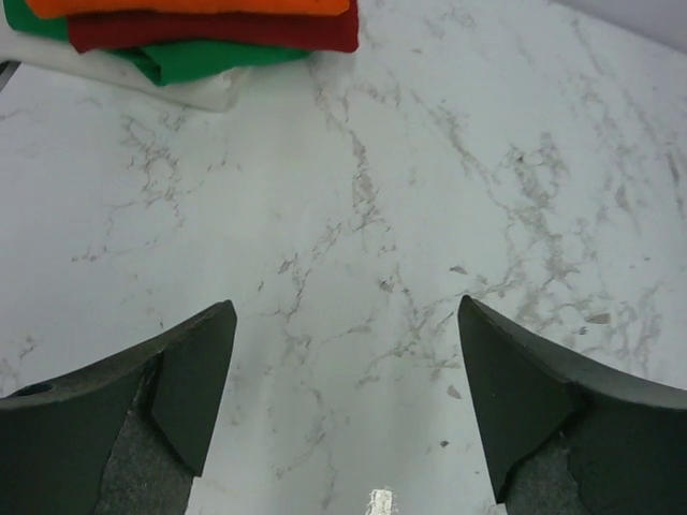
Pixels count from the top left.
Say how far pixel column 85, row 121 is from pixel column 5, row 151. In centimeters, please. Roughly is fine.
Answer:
5
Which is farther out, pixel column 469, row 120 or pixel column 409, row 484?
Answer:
pixel column 469, row 120
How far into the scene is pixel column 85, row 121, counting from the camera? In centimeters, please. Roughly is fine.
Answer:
29
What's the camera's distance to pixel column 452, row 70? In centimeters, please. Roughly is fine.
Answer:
41
